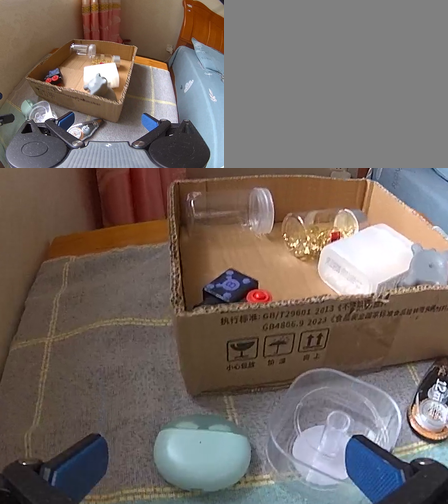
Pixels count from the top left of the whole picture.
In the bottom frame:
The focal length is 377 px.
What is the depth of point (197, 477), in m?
0.210
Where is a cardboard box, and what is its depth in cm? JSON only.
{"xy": [332, 344], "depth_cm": 25.3}
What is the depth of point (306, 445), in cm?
20.6
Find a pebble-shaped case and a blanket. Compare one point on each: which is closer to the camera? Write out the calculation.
Pebble-shaped case: at (201, 452), depth ≈ 21.7 cm
Blanket: at (91, 334), depth ≈ 31.3 cm
Depths: 21.7 < 31.3
Closer: pebble-shaped case
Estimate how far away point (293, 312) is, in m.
0.225
